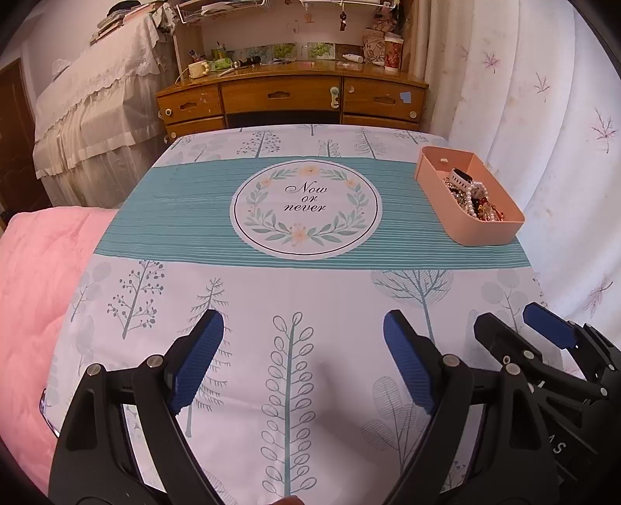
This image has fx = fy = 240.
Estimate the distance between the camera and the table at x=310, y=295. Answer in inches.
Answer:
approx. 9.0 in
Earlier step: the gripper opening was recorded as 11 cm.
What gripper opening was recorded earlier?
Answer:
11 cm
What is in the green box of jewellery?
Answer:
The box is pink rather than green, and it holds beaded jewellery.
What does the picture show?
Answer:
A gripper's jaws reach over a table with a plant-patterned cloth and a small box of jewellery, with a wooden desk, a curtain and pink bedding around it.
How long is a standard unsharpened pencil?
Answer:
About 19 cm
